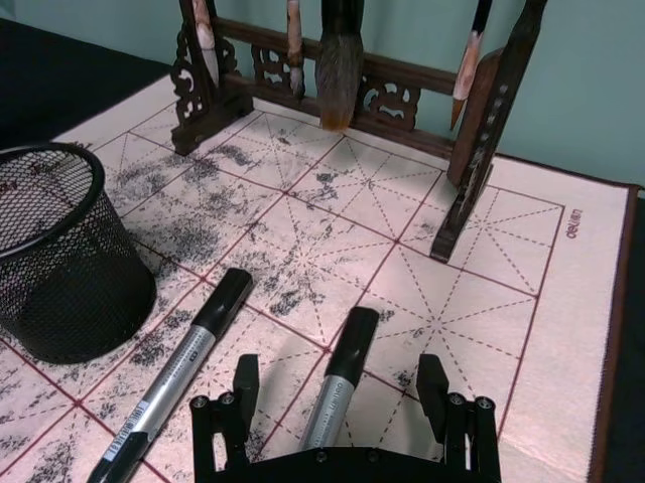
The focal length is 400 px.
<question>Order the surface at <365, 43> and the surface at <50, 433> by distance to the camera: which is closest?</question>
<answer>It looks like the surface at <50, 433> is nearer.</answer>
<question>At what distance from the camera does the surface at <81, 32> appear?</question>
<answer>22.1 inches, roughly.</answer>
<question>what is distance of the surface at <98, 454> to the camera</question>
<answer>About 7.8 inches from the camera.</answer>
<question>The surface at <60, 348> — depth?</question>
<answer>Roughly 8.7 inches.</answer>
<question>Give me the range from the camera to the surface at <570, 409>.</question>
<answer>Close to 8.1 inches.</answer>
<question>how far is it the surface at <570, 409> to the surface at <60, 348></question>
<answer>The distance is about 11.0 inches.</answer>
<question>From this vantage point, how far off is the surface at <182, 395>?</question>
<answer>About 8.6 inches from the camera.</answer>
